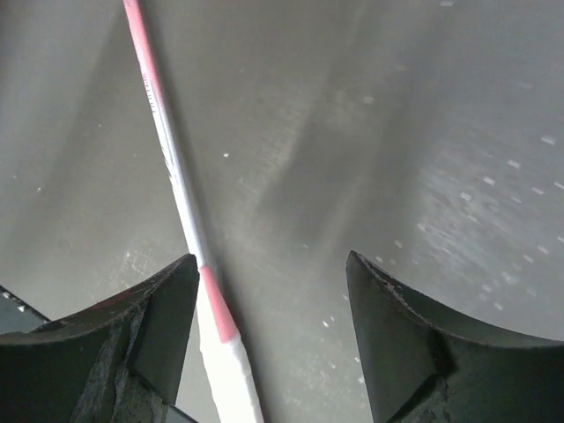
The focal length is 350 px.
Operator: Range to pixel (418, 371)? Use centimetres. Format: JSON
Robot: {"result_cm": 7.6}
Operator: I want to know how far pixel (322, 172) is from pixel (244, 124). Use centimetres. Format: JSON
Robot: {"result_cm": 4.7}
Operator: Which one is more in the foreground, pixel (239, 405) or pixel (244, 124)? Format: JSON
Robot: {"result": "pixel (244, 124)"}
